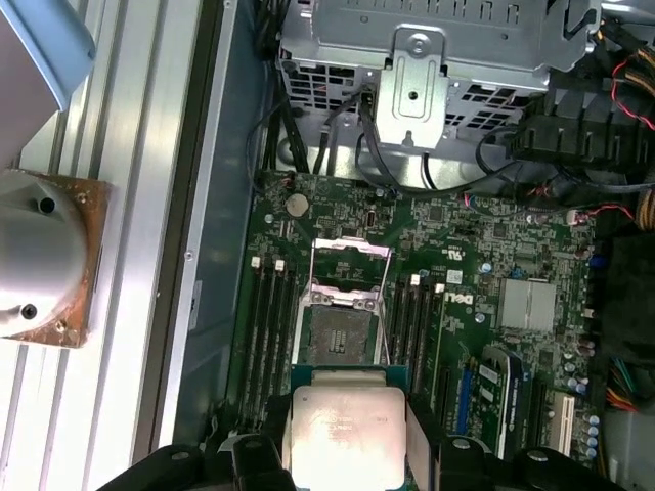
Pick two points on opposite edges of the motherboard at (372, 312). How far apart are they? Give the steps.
True size: about 30.6 cm
Edges: (239, 298), (587, 335)
Size in the image = sqrt((587 - 239)^2 + (335 - 298)^2) = 350 px
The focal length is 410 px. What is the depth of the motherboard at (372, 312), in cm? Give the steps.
Depth = focal length * true size / size in the image = 410 * 30.6 / 350 = 35.8 cm
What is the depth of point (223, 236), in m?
0.292
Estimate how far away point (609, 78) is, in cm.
28.2
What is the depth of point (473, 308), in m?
0.354
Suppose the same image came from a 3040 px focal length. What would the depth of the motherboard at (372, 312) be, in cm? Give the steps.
Depth = focal length * true size / size in the image = 3040 * 30.6 / 350 = 265.8 cm
